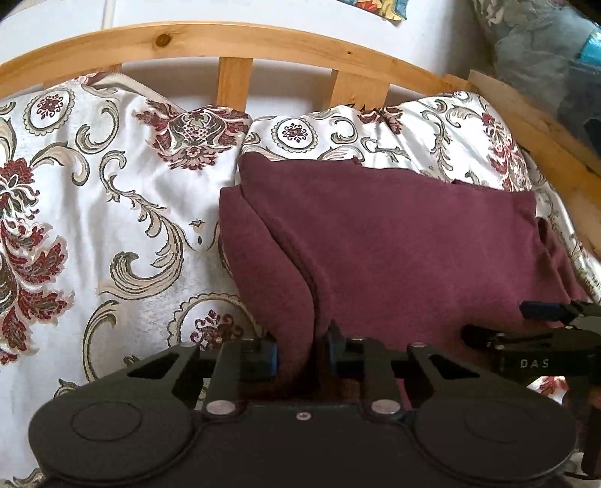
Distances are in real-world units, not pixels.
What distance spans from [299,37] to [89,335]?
1.439 feet

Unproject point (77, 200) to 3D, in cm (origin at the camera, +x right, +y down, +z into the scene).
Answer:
(-20.6, -5.2, 19.1)

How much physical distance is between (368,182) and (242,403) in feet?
0.798

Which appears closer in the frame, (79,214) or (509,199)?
(79,214)

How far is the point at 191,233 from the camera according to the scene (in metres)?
0.229

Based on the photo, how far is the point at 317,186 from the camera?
245 millimetres

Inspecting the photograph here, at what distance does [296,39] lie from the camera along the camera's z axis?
32.3 centimetres

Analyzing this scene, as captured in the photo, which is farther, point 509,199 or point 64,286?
point 509,199

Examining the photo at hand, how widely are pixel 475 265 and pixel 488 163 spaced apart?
0.228 meters

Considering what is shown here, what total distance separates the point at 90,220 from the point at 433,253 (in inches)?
12.03

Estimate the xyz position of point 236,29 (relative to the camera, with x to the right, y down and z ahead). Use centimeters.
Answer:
(-9.1, -31.0, 28.1)

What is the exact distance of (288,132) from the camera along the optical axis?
0.354 meters

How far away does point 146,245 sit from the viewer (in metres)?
0.203

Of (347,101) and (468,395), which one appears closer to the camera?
(468,395)

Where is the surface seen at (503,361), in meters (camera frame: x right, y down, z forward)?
(0.133, 0.069, 0.143)

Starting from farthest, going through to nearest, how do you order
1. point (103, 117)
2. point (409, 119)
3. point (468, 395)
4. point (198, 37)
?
1. point (409, 119)
2. point (198, 37)
3. point (103, 117)
4. point (468, 395)

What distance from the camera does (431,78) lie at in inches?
17.95

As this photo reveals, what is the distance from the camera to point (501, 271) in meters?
0.254

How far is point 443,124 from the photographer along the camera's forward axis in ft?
1.286

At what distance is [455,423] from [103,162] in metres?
0.332

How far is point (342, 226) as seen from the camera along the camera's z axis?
22.4 cm

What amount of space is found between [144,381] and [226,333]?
110 millimetres

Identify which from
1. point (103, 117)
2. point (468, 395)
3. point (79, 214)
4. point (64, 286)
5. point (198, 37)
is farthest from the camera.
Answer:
point (198, 37)
